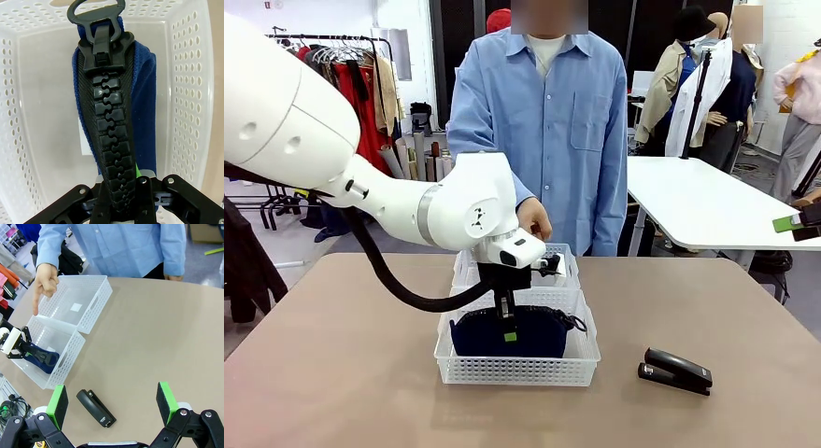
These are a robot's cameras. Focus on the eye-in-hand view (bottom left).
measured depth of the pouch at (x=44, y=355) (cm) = 50
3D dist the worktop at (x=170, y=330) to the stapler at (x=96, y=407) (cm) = 28
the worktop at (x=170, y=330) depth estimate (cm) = 45
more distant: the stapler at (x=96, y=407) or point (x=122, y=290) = point (x=122, y=290)
